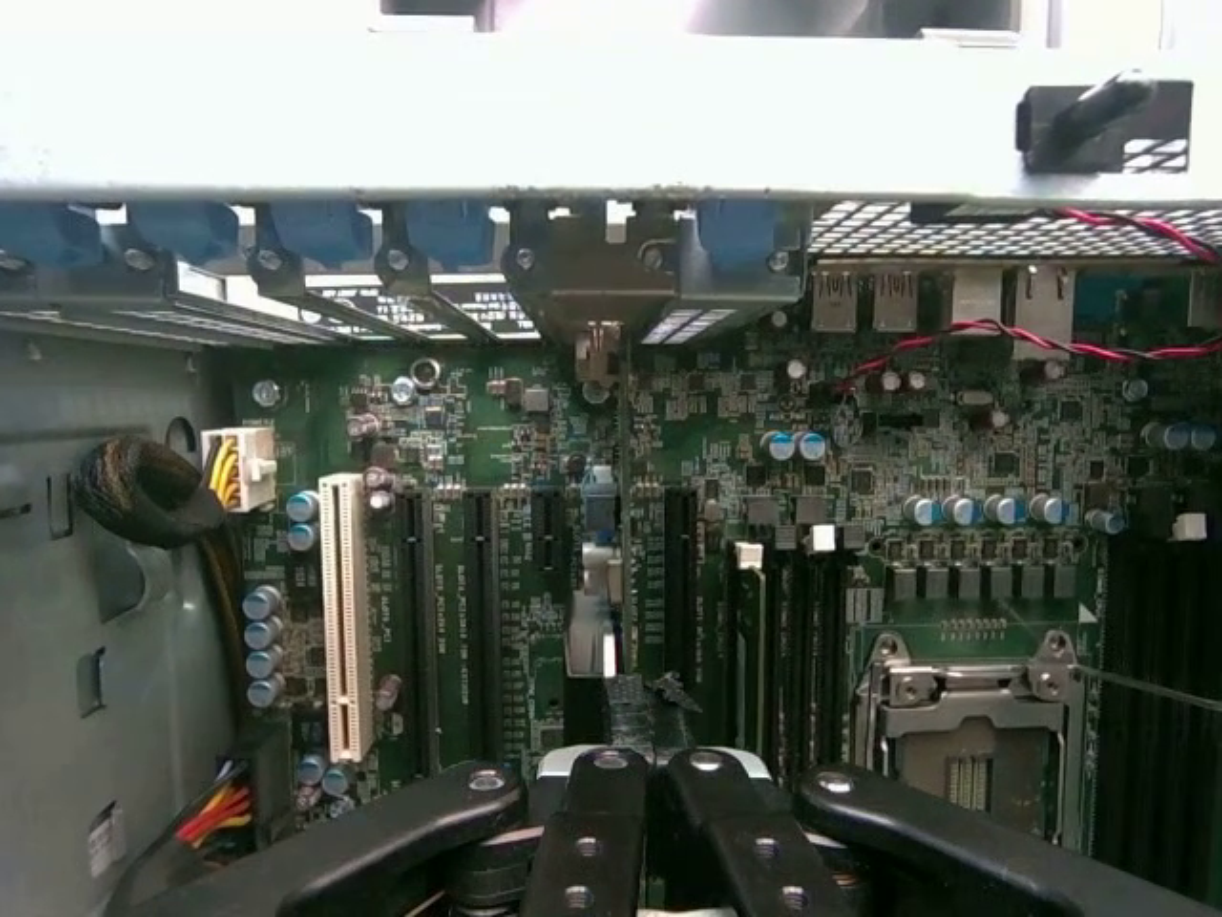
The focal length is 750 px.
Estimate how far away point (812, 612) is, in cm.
23.5
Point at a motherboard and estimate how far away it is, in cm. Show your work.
Pixel: (846, 558)
Edge pixels: (245, 534), (1111, 564)
Apparent size = √((1111 - 245)² + (564 - 534)²) = 867 px
Physical size ≈ 27.5 cm
Depth = focal length × physical size / apparent size = 750 × 27.5 / 867 = 23.8 cm
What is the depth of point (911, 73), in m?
0.080
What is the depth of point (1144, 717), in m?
0.244
